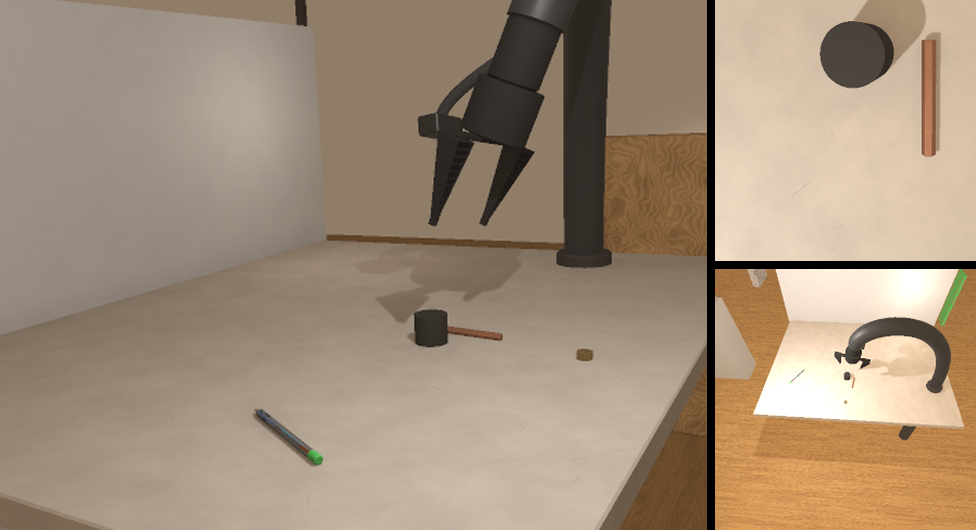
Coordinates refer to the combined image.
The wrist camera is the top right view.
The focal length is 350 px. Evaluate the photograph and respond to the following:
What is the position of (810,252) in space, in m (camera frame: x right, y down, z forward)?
(-0.025, 0.091, 0.286)

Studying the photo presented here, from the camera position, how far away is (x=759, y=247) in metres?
0.297

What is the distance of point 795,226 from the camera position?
0.284m

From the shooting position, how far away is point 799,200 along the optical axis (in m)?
0.277

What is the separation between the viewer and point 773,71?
0.256 meters

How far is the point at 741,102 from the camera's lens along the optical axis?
0.269 meters

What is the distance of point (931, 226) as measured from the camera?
0.830 feet

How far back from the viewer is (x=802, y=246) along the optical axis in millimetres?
286

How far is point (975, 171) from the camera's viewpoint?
0.234m

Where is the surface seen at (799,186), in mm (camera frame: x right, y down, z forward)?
(-33, 40, 274)

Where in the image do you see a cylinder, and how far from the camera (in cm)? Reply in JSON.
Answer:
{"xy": [856, 53], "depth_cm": 20.0}
